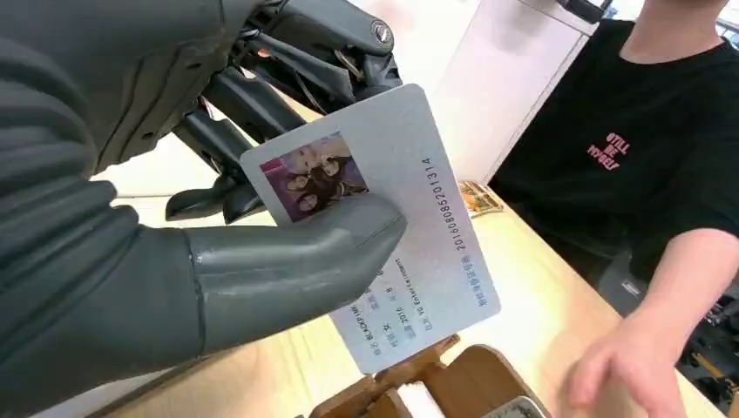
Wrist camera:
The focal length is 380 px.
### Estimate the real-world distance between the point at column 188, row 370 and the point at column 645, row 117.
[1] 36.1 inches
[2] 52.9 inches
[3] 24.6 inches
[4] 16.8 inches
[3]

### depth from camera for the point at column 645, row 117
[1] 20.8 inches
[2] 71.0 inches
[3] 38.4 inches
[1]

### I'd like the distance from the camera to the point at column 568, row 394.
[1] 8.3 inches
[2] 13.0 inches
[2]

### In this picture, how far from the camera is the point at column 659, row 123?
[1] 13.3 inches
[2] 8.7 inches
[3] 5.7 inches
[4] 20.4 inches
[4]

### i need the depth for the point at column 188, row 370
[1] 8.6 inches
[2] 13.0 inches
[1]

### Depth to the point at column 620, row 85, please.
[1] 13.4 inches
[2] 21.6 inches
[2]

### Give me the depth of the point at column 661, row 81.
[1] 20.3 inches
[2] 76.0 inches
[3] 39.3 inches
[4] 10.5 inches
[1]

